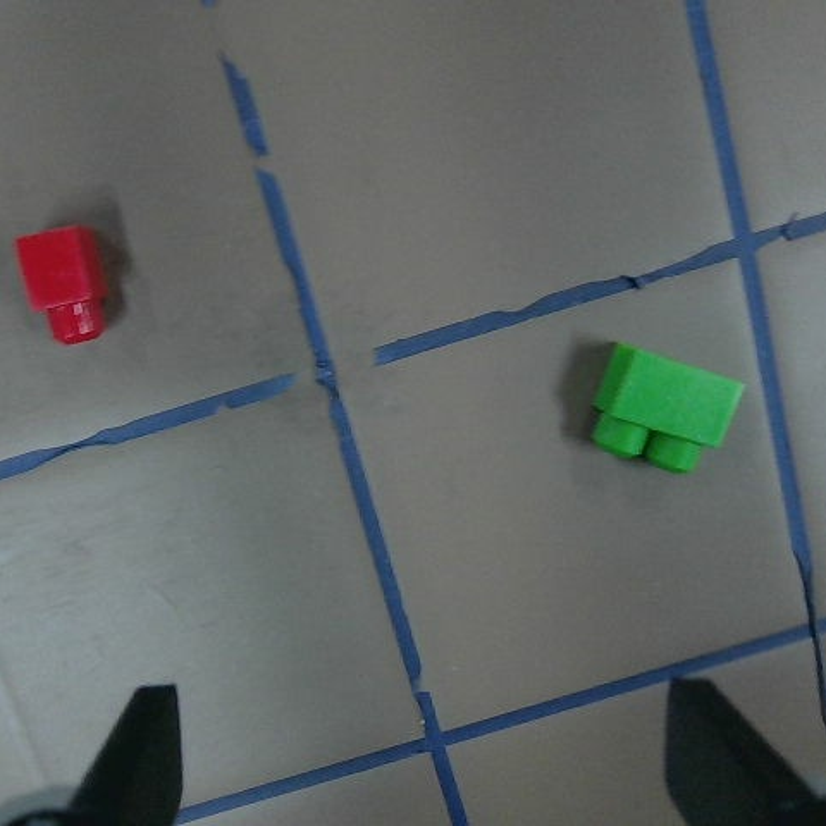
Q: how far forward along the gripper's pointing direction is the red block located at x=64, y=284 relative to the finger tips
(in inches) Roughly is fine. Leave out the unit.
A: 10
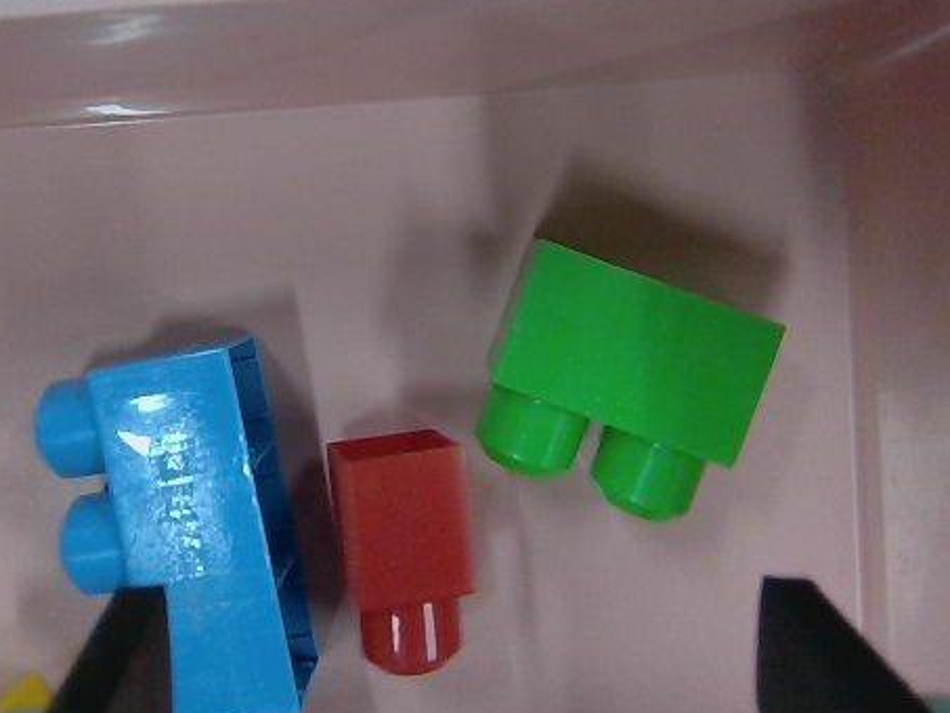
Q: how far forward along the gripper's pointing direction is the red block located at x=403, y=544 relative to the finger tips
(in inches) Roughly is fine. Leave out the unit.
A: 3
